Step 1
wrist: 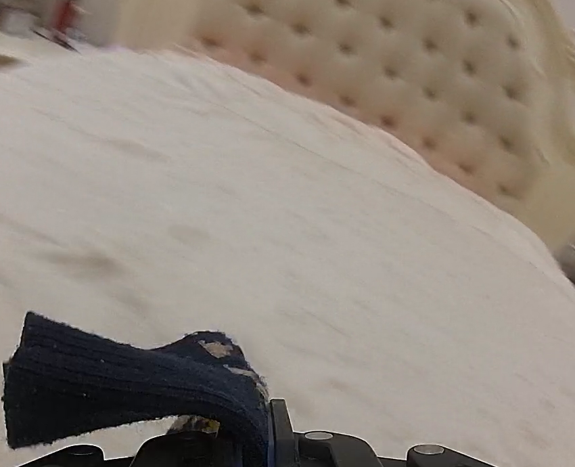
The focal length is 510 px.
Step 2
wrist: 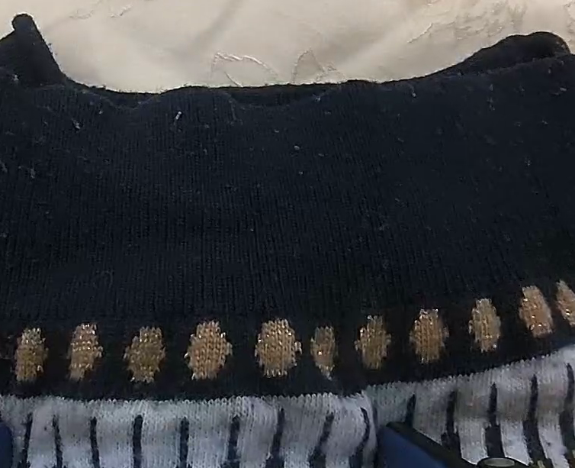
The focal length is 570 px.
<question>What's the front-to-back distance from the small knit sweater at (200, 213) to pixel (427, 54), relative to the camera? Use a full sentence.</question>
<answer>The depth of pixel (427, 54) exceeds that of the small knit sweater at (200, 213) by 0.04 metres.</answer>
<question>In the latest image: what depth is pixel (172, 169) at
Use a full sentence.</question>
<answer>Relative to the camera, pixel (172, 169) sits at a depth of 0.14 metres.</answer>
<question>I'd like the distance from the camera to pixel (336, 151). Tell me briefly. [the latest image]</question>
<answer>The z-distance from the camera to pixel (336, 151) is 0.15 metres.</answer>
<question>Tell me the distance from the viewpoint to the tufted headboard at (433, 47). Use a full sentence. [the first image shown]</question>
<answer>Relative to the camera, the tufted headboard at (433, 47) sits at a depth of 1.29 metres.</answer>
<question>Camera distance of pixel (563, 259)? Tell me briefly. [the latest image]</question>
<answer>The camera's distance to pixel (563, 259) comes out to 0.14 metres.</answer>
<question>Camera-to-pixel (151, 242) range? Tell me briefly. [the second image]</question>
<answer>Pixel (151, 242) is at a depth of 0.13 metres.</answer>
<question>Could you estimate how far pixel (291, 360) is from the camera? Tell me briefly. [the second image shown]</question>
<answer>The range from the camera to pixel (291, 360) is 0.13 metres.</answer>
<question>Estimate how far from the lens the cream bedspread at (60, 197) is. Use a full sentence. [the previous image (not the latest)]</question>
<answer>The z-distance from the camera to the cream bedspread at (60, 197) is 0.54 metres.</answer>
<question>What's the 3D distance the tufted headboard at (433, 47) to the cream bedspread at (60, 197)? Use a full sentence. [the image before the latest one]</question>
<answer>The tufted headboard at (433, 47) and the cream bedspread at (60, 197) sit about 1.11 metres from each other.</answer>
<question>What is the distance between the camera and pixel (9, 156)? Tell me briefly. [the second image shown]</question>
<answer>The camera is separated from pixel (9, 156) by 0.13 metres.</answer>
